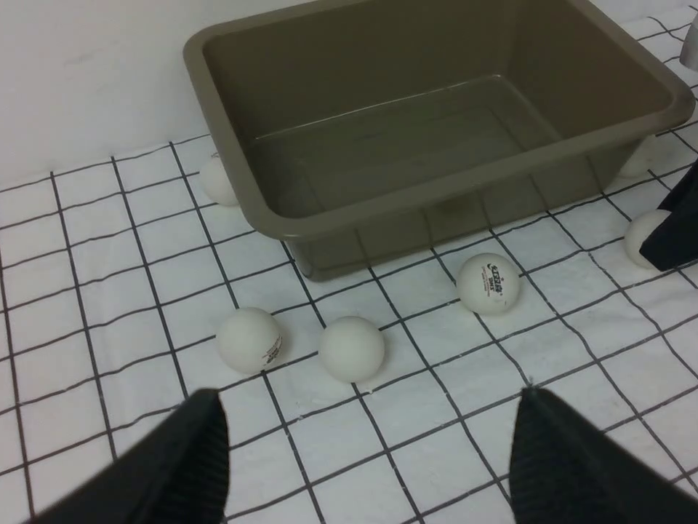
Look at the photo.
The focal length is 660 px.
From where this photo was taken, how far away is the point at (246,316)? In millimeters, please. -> Close to 392mm.
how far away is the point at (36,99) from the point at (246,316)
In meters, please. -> 0.246m
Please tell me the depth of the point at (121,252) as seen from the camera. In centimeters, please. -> The point at (121,252) sits about 47.5cm away.
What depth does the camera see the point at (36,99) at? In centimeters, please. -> Around 48.8cm.
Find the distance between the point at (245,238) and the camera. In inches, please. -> It's about 19.0in away.
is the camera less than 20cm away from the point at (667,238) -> No
